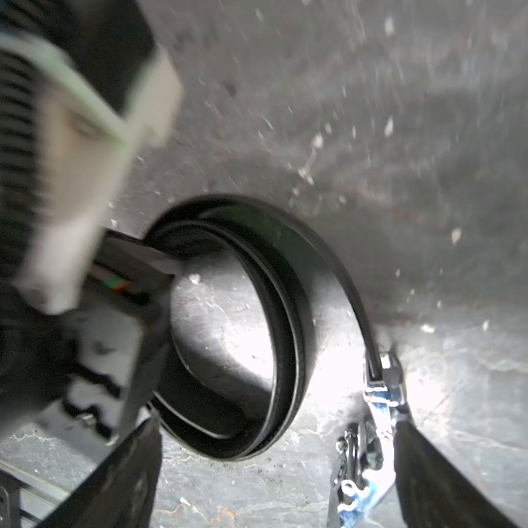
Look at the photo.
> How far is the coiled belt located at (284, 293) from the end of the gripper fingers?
Approximately 79 millimetres.
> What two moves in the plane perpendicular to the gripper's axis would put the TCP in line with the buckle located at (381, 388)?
Right 50 millimetres, then down 37 millimetres.
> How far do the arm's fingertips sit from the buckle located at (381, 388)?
Approximately 81 millimetres.
